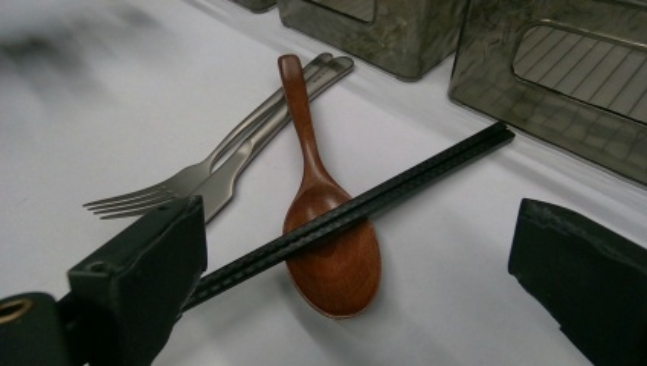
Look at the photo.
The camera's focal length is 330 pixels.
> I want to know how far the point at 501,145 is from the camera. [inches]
7.2
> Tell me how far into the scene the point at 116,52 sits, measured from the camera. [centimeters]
30.4
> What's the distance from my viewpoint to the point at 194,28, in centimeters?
31.8
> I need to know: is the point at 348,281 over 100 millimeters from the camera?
Yes.
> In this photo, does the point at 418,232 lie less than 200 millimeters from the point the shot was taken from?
Yes.
